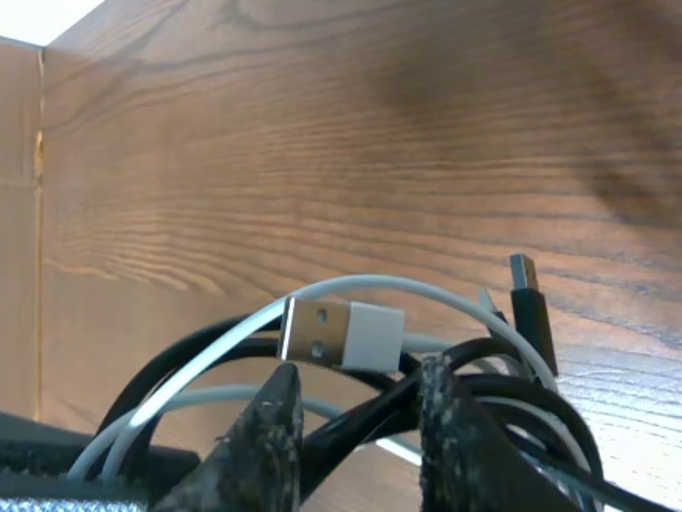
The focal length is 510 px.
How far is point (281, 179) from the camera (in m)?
0.394
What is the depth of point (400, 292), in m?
0.307
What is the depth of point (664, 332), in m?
0.219
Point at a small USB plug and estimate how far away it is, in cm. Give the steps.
Location: (338, 334)
Edge pixels: (337, 366), (346, 304)
Apparent size = sqrt((346 - 337)**2 + (366 - 304)**2) = 63 px
True size ~ 1.4 cm
Distance from the camera = focal length * true size / apparent size = 510 * 1.4 / 63 = 11.3 cm
